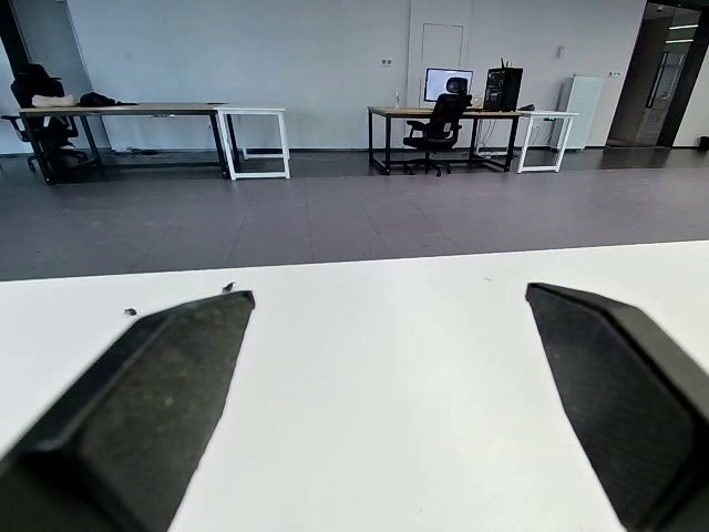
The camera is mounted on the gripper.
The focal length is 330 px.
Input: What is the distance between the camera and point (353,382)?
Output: Point (353,382) sits about 28.5 centimetres away.
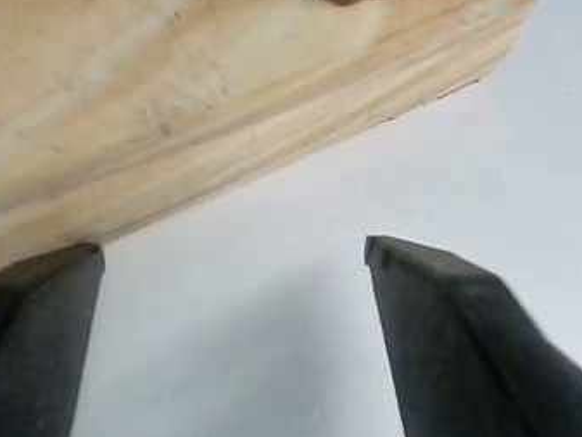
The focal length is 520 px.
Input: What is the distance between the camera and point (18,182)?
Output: Point (18,182) sits about 8.1 centimetres away.
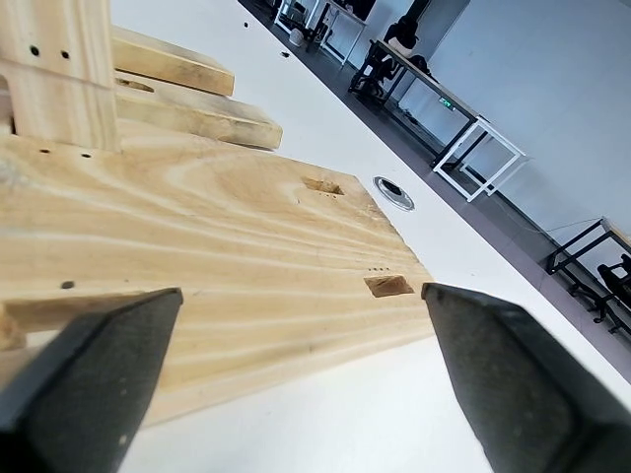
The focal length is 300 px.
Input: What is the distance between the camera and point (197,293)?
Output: Point (197,293) sits about 11.7 centimetres away.
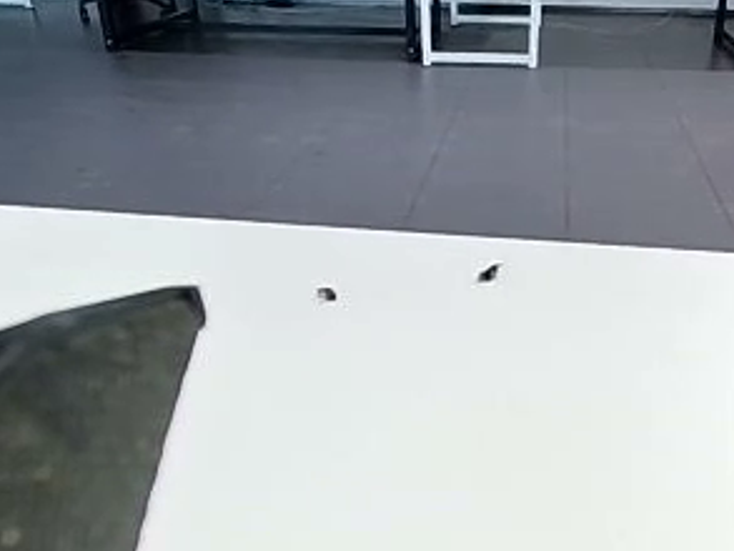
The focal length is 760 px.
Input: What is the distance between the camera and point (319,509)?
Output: Point (319,509) sits about 30.1 centimetres away.
